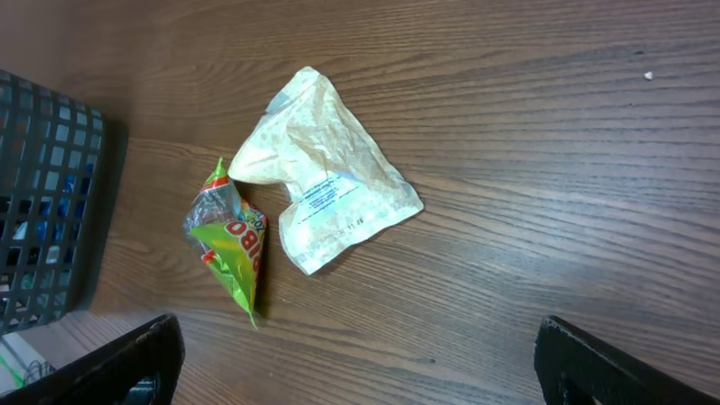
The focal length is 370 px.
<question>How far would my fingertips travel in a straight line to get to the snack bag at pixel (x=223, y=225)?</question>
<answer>32.4 centimeters</answer>
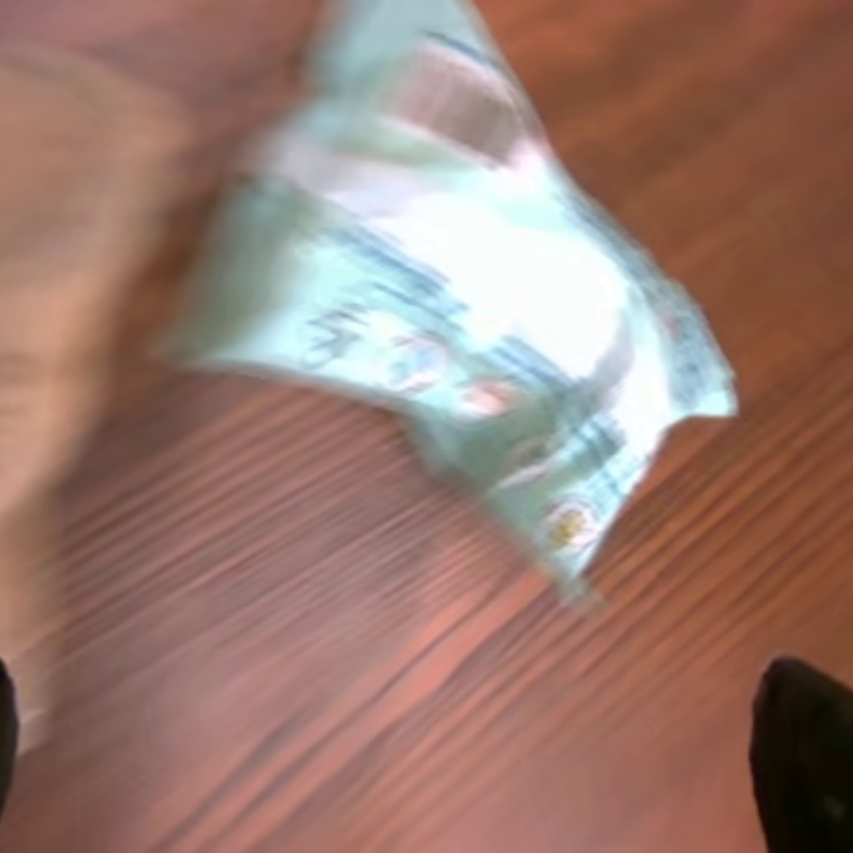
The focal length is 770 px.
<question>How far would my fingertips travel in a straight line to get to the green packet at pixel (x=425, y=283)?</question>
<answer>10.8 centimeters</answer>
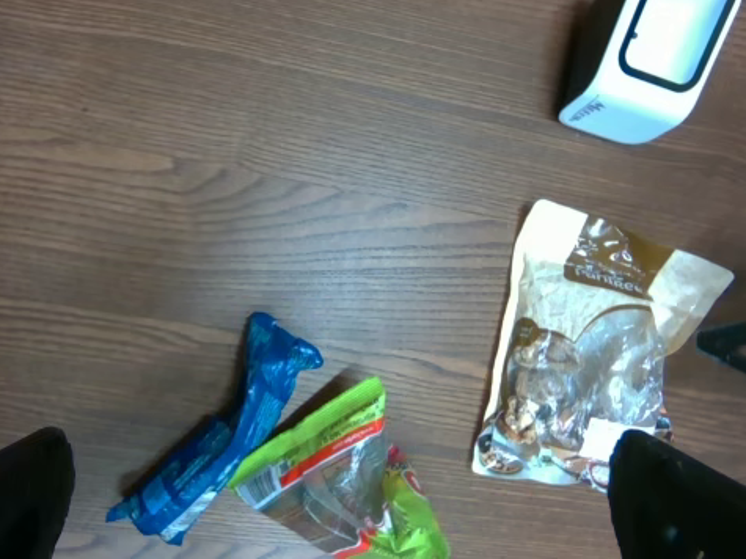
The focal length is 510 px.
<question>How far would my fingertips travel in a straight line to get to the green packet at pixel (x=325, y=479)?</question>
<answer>27.2 centimeters</answer>
